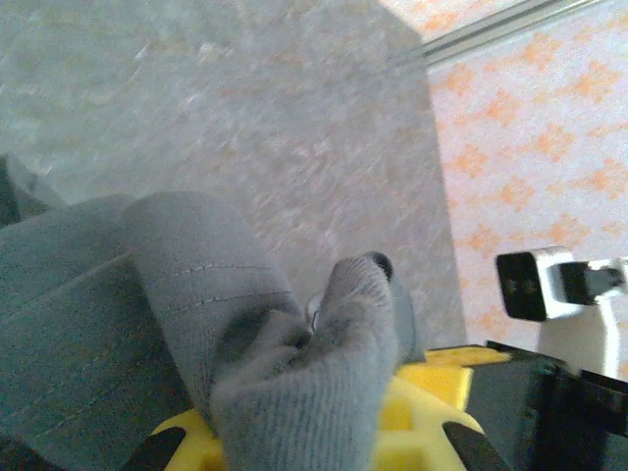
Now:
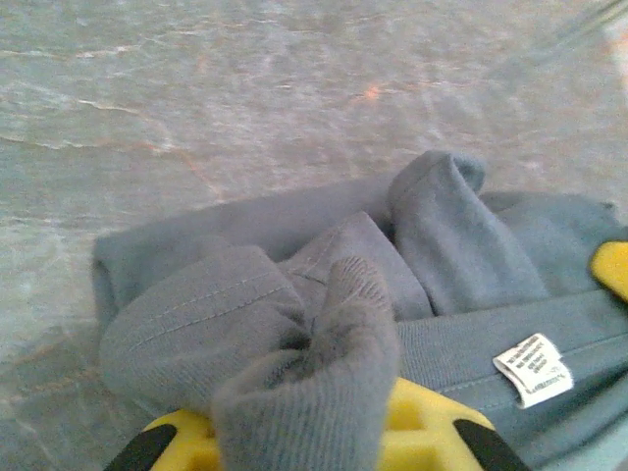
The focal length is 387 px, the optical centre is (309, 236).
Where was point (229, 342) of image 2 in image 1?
moved
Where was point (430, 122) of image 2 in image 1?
hidden
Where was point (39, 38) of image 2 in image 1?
out of view
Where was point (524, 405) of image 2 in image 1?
out of view
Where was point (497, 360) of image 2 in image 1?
out of view
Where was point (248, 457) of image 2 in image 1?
on the gripper
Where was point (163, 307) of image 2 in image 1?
moved
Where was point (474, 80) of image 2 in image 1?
[280, 239]
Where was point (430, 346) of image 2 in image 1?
out of view
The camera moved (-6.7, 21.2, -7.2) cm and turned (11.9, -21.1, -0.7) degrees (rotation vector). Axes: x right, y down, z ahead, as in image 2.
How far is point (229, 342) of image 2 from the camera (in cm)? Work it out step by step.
Match in image 1: it moved, so can't triangulate
Estimated depth ≈ 8.7 cm
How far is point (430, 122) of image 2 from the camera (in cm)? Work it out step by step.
Match in image 1: hidden, so can't triangulate
Estimated depth ≈ 30.5 cm
